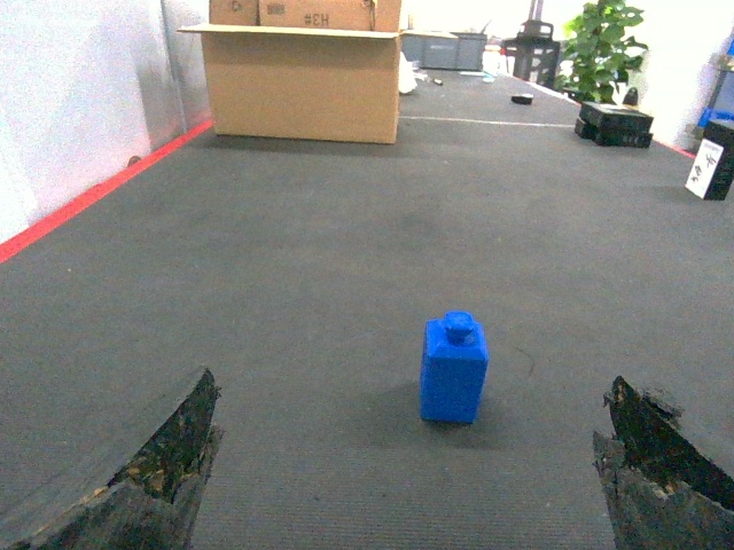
Seen from the camera, of the surface at (x=354, y=242) and the surface at (x=629, y=203) the further one is the surface at (x=629, y=203).
Between the surface at (x=451, y=133) and the surface at (x=358, y=272), the one more in the foreground is the surface at (x=358, y=272).
The z-distance from the camera to the surface at (x=10, y=195) is 66.2 centimeters.
The surface at (x=118, y=125) sits 90.3 centimeters from the camera.
From the lens, the surface at (x=111, y=136) is about 88.3 centimeters away.
